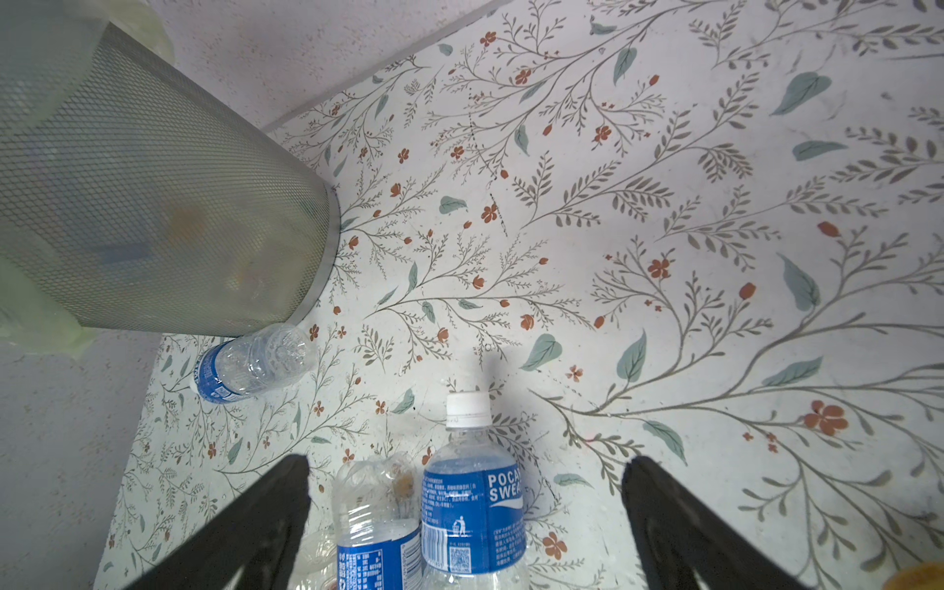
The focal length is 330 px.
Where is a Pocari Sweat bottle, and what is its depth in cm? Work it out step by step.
Location: (473, 502)
Opposite edges: (422, 491), (522, 490)
Size in the image = √((522 − 422)² + (491 − 490)²) = 100 px
True size ≈ 6.1 cm
Depth = focal length × true size ÷ size in the image = 330 × 6.1 ÷ 100 = 20.1 cm
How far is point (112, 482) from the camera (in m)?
0.55
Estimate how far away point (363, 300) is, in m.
0.35
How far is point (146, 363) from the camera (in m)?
0.60
